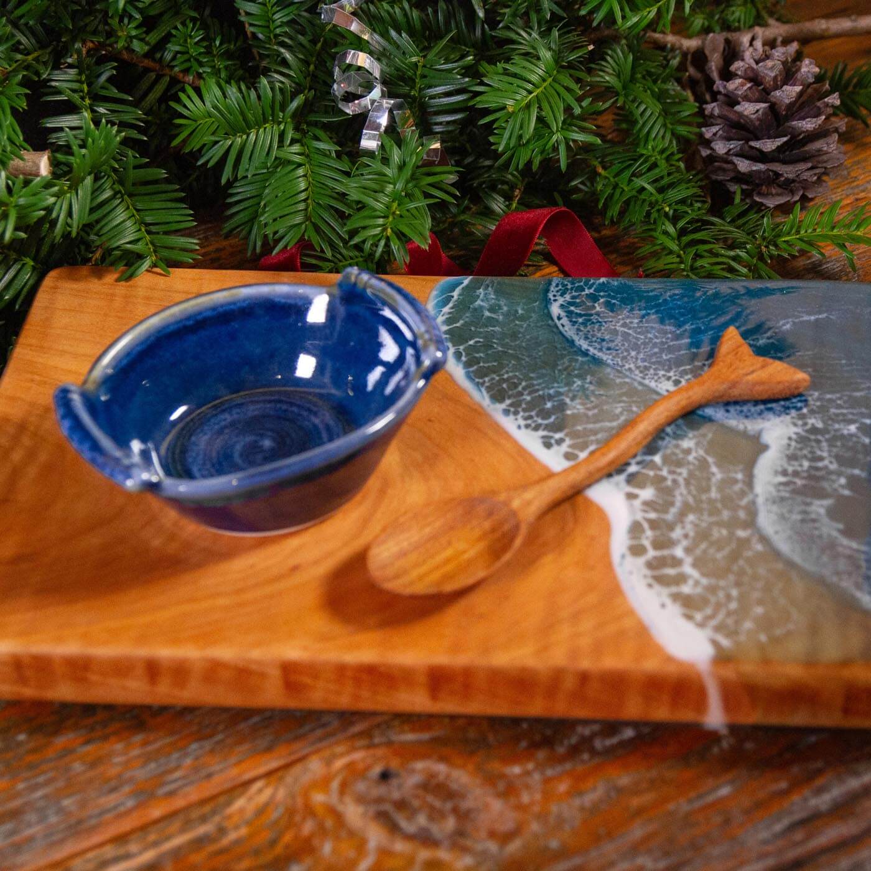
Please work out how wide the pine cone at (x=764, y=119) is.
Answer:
5.4cm
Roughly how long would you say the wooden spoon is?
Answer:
12.2cm
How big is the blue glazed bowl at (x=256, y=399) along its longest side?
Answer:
10.8cm
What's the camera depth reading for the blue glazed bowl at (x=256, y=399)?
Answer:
43.0cm
